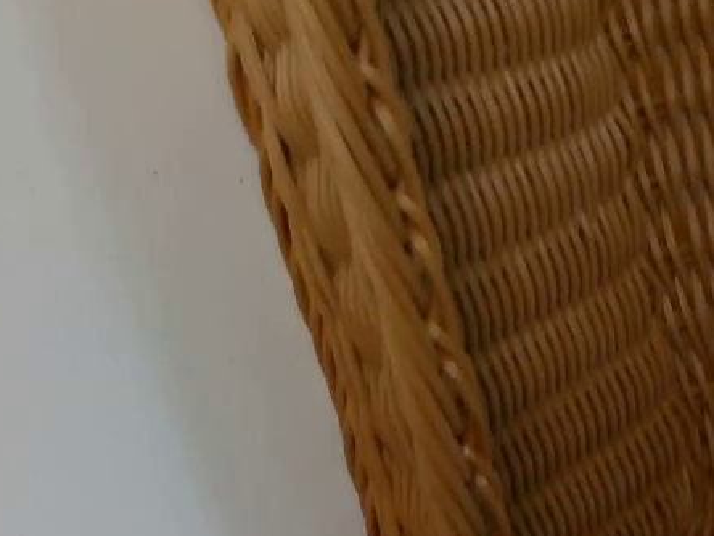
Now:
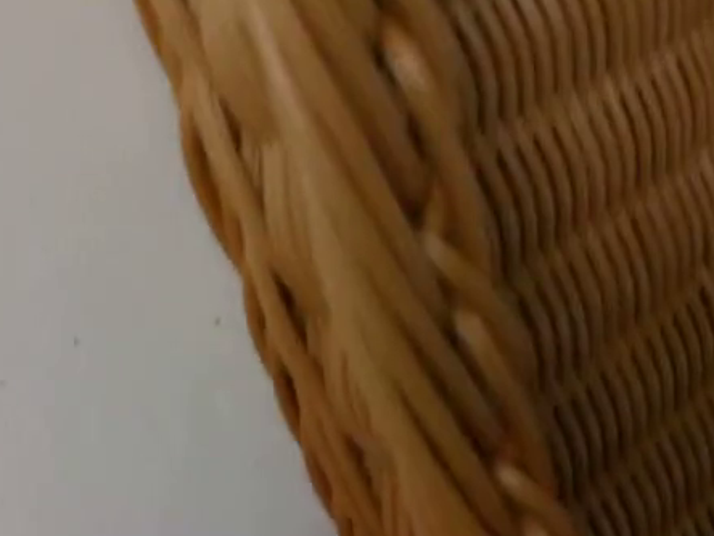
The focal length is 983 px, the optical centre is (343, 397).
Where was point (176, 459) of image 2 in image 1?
[205, 269]
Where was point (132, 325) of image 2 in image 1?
[183, 178]
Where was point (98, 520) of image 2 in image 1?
[156, 295]
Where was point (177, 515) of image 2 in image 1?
[204, 305]
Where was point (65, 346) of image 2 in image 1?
[143, 182]
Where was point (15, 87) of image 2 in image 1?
[126, 24]
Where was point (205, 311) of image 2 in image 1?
[228, 179]
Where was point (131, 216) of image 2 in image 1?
[186, 111]
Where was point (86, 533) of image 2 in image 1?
[148, 301]
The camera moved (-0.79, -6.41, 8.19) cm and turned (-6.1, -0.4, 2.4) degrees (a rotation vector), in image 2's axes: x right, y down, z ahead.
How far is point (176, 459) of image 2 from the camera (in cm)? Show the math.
Same point in image 1: (205, 269)
Lens distortion: small
With the camera's turn undone = (205, 269) rotated by (6.1, 0.4, -2.4) degrees = (202, 167)
Shift in y = 167 - 459 = -292 px
Pixels from centre = 167 - 397 = -230 px
Depth = (focal length · move down - pixels from centre · move ahead) / shift = (983 · (-6.41) - (-230) · 8.19) / (-292) = (-6301.03 - (-1883.7)) / (-292) = -4417.33 / (-292) = 15.1 cm
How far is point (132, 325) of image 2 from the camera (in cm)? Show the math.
Same point in image 1: (183, 178)
Lens distortion: small
With the camera's turn undone = (183, 178) rotated by (6.1, 0.4, -2.4) degrees = (174, 72)
Shift in y = 72 - 325 = -253 px
Pixels from centre = 72 - 397 = -325 px
Depth = (focal length · move down - pixels from centre · move ahead) / shift = (983 · (-6.41) - (-325) · 8.19) / (-253) = (-6301.03 - (-2661.75)) / (-253) = -3639.28 / (-253) = 14.4 cm
